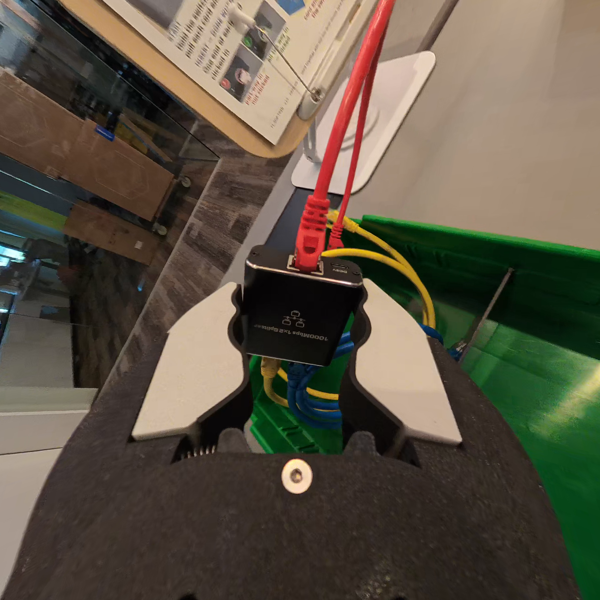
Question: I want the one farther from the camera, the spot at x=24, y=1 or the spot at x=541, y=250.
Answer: spot at x=24, y=1

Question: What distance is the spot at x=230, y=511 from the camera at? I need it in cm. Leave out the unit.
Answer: 4.4

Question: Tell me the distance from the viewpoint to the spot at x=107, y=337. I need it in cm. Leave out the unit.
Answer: 308.3

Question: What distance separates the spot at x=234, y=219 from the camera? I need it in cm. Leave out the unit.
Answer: 199.2

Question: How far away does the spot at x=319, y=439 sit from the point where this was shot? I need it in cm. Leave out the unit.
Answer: 24.2

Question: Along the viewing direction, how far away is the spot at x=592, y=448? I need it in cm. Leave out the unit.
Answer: 16.8

